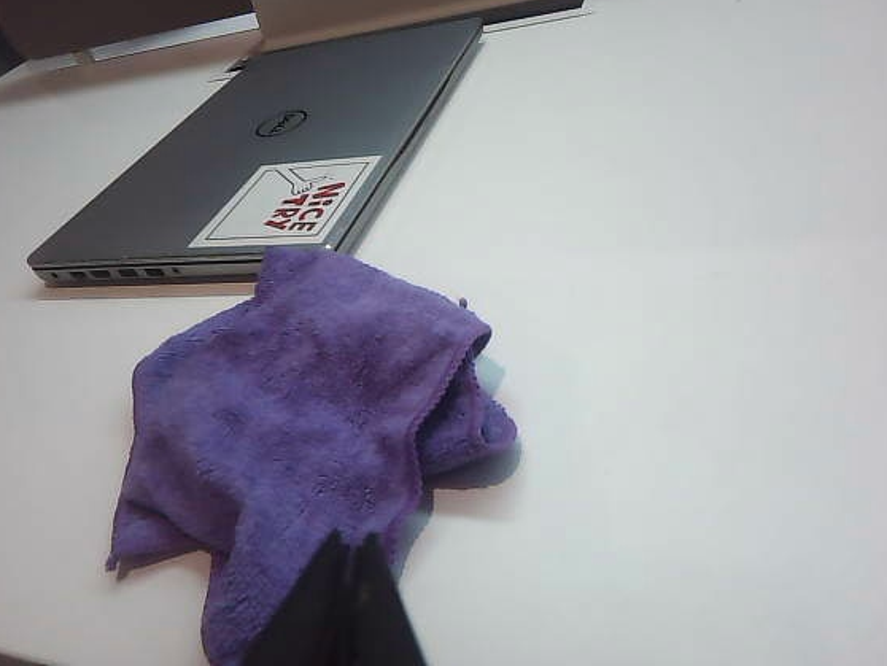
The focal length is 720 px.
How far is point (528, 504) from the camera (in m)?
0.244
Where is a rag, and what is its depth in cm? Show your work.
Location: (304, 412)
Endpoints: (157, 562), (457, 304)
Size in pixels = √((457 - 157)² + (562 - 304)²) = 396 px
Physical size ≈ 14.8 cm
Depth = focal length · physical size / size in pixels = 720 · 14.8 / 396 = 26.9 cm
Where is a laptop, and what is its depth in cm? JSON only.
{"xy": [272, 159], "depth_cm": 48.9}
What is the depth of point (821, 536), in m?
0.209
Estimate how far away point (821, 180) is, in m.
0.340
